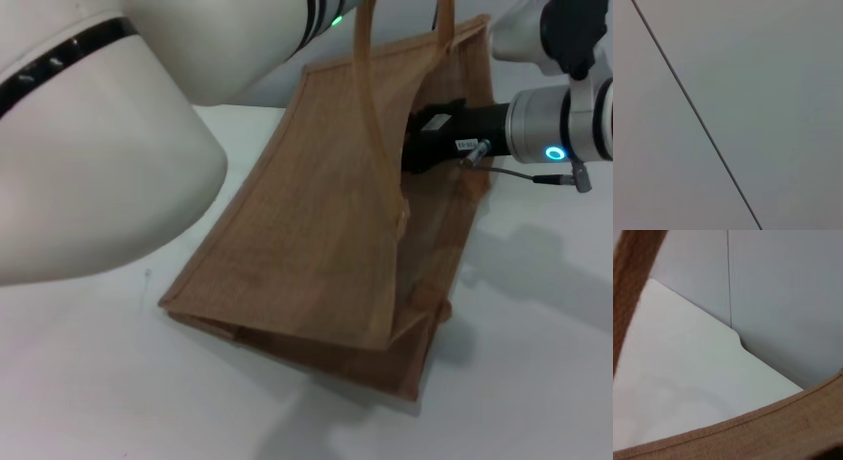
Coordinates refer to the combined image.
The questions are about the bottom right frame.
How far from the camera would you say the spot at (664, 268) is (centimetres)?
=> 72.2 cm
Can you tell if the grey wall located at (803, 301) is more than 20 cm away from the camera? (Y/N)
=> Y
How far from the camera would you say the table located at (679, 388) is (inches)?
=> 17.0 in
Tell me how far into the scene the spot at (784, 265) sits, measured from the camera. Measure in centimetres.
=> 40.5 cm
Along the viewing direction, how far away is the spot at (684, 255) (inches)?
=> 24.3 in
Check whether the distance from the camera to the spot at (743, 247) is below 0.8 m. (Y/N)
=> Y
